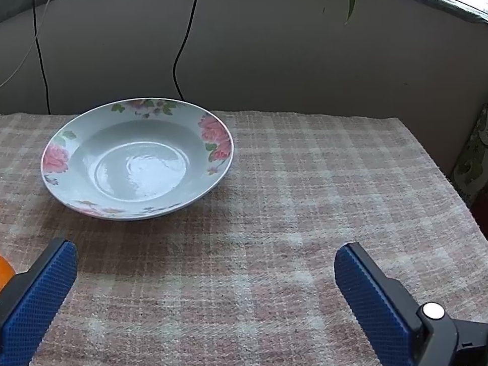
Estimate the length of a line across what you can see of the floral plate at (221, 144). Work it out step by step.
True size: about 17.5 cm
Opposite edges: (41, 176), (233, 142)
Apparent size = sqrt((233 - 41)^2 + (176 - 142)^2) = 195 px
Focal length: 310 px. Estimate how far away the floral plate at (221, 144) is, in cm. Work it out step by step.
Depth = focal length * true size / apparent size = 310 * 17.5 / 195 = 27.8 cm
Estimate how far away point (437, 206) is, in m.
0.25
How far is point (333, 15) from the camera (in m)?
0.43
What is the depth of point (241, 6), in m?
0.43
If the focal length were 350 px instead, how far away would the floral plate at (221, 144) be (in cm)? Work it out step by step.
Depth = focal length * true size / apparent size = 350 * 17.5 / 195 = 31.4 cm
